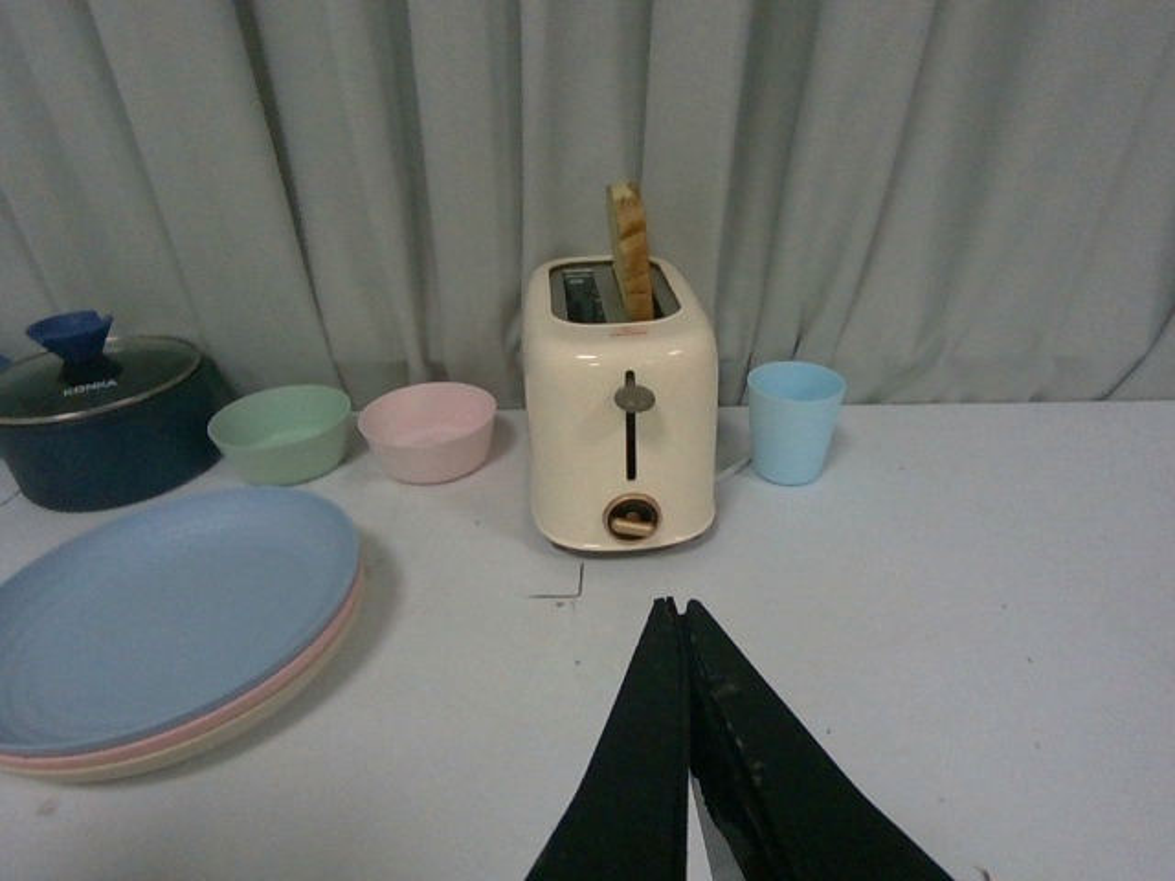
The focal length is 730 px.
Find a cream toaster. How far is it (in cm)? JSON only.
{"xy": [621, 393], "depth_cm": 44.2}
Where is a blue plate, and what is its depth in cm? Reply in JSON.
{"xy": [166, 613], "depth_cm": 47.6}
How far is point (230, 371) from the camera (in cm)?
70.0
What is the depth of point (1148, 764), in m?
0.371
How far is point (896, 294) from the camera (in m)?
0.642
